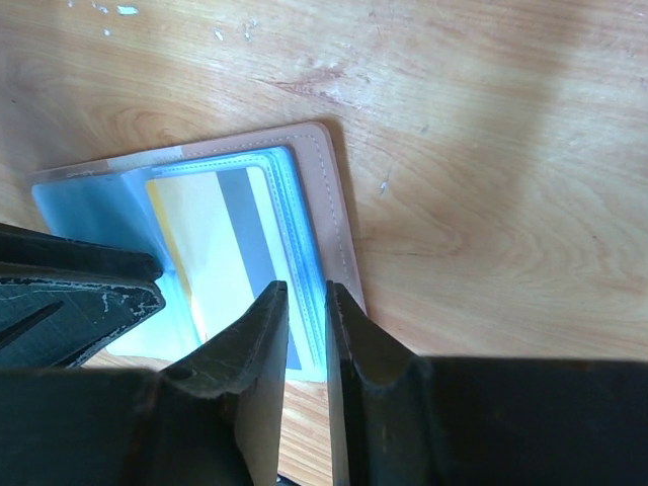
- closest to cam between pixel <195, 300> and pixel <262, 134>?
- Pixel <262, 134>
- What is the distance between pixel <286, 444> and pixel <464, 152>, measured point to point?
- 170 millimetres
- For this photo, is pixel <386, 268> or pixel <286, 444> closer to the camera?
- Pixel <386, 268>
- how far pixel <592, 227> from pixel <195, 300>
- 155 millimetres
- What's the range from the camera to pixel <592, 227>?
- 124 millimetres
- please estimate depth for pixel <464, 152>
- 128 millimetres
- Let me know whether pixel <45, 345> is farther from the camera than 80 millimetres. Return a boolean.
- True
